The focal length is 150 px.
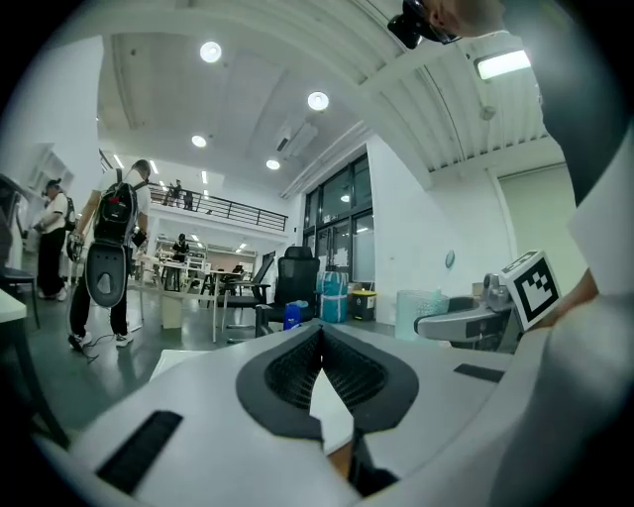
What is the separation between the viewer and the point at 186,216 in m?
4.110

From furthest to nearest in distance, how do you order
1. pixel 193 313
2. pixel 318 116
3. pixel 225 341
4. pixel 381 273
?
pixel 318 116 > pixel 381 273 > pixel 193 313 > pixel 225 341

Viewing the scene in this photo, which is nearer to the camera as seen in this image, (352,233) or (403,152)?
(403,152)

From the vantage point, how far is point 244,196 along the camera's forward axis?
18.753ft

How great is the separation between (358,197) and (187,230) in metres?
6.161

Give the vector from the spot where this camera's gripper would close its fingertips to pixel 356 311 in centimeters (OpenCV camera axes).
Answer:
(70.3, 106.1, 254.8)

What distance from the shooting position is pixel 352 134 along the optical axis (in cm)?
348.3

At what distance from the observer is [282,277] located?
1.693 metres

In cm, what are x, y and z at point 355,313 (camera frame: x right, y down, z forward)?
(69.6, 115.7, 266.5)

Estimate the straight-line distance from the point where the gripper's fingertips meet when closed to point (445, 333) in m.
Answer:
0.135

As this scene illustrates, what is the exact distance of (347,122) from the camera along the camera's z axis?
358.6 cm

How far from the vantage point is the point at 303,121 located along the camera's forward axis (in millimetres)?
3526

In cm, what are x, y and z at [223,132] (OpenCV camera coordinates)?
(-324.5, -412.3, 377.7)

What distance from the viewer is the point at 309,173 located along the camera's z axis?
5.214m

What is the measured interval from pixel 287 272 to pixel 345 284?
48.14 inches

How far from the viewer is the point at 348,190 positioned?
434.5 cm

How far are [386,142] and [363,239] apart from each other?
2.443m

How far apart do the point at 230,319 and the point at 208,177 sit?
6.144 meters

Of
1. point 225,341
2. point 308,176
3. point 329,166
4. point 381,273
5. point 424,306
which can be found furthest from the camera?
point 308,176

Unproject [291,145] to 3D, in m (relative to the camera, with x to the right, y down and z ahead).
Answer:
(-0.878, -3.561, 4.295)

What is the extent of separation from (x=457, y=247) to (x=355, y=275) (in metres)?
2.341

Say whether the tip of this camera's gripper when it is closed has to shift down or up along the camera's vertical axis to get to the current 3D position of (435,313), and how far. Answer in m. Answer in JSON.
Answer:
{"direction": "down", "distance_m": 0.024}

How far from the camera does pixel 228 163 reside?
5.055 meters

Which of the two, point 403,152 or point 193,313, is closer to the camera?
point 403,152

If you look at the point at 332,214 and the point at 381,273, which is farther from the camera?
the point at 332,214

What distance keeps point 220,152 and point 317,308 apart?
656.0 cm

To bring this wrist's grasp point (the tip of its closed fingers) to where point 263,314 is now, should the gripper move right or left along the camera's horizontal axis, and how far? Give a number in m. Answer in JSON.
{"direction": "left", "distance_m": 0.171}
